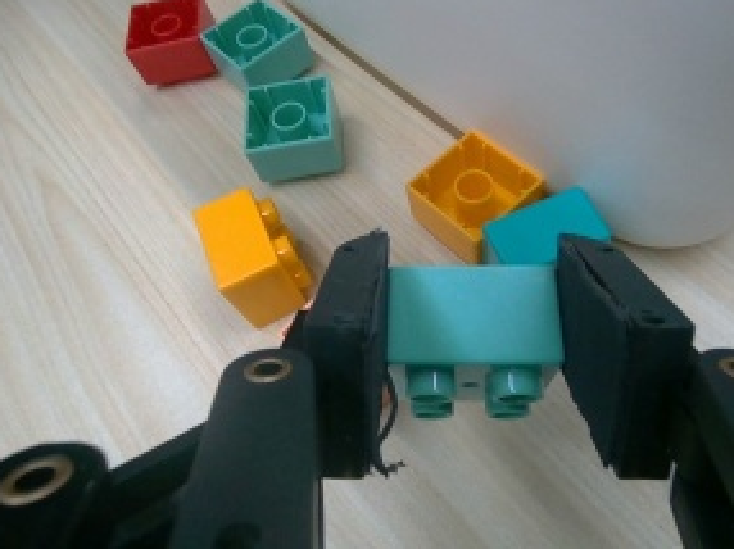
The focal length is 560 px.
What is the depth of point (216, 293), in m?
0.192
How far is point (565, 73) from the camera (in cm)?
13.6
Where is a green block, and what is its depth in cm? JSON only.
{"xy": [473, 314], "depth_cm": 9.7}
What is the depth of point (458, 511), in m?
0.151
